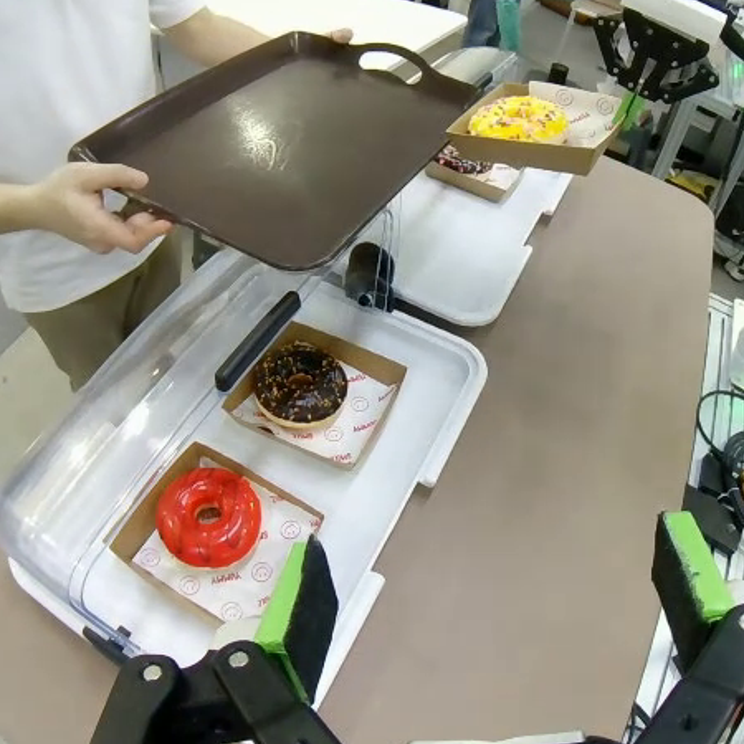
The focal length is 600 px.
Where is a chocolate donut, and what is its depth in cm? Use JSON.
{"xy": [298, 381], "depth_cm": 57.2}
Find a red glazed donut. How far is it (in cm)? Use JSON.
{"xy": [202, 541], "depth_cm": 45.5}
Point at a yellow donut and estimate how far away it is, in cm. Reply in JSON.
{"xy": [533, 119], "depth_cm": 51.3}
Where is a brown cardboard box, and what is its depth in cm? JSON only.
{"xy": [515, 152], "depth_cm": 50.3}
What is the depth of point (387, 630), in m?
0.474
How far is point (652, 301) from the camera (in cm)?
80.5
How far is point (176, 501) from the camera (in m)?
0.465
